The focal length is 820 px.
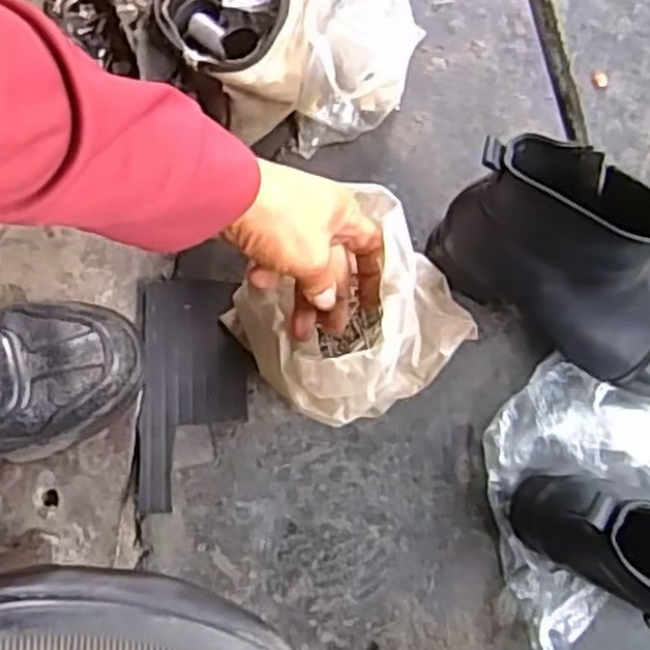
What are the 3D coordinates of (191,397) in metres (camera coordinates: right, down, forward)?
(-0.093, 0.050, 0.578)

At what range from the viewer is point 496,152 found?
469mm

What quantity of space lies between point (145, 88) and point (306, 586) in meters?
0.357

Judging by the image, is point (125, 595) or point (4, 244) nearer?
point (125, 595)

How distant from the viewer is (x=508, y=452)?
0.571 meters

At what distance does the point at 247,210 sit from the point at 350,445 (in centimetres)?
21.3

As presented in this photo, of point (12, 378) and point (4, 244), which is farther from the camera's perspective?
point (4, 244)

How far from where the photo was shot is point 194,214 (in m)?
0.414

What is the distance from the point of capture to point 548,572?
569mm

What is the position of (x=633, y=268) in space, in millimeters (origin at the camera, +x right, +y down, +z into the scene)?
(185, -34, 491)

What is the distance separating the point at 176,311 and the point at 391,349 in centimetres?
18.2

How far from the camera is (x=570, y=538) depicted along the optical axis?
518 mm

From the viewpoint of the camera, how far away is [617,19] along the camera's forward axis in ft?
2.075

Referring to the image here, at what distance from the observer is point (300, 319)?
534 mm

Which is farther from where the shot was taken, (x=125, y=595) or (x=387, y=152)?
(x=387, y=152)

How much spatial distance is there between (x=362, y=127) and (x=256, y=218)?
7.67 inches

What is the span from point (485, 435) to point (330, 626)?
0.167 metres

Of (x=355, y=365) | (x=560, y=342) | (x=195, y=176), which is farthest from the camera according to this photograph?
(x=560, y=342)

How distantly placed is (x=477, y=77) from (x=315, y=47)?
15.3cm

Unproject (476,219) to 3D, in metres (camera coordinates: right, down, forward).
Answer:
(0.098, -0.068, 0.528)

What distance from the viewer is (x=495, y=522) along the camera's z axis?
1.888ft

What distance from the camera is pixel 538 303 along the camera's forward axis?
21.59 inches

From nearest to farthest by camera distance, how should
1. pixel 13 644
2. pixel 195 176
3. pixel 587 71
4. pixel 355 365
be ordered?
pixel 13 644
pixel 195 176
pixel 355 365
pixel 587 71
